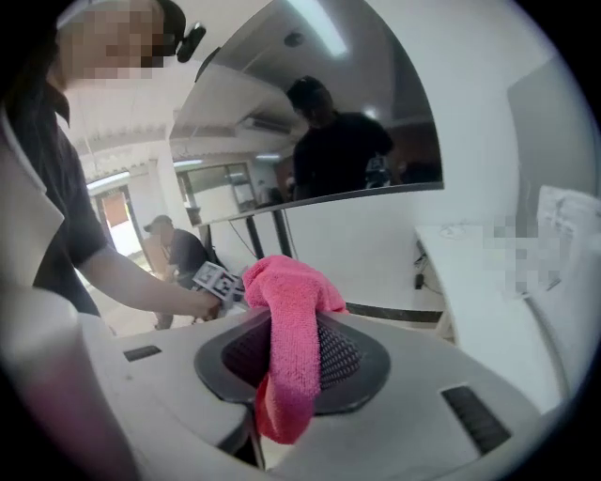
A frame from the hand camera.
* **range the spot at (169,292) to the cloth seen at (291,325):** 343 mm
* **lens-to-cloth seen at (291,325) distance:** 84 mm
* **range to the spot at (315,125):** 260 mm
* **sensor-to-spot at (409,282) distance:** 743 mm
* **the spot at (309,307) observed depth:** 92 mm
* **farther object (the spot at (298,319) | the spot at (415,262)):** the spot at (415,262)
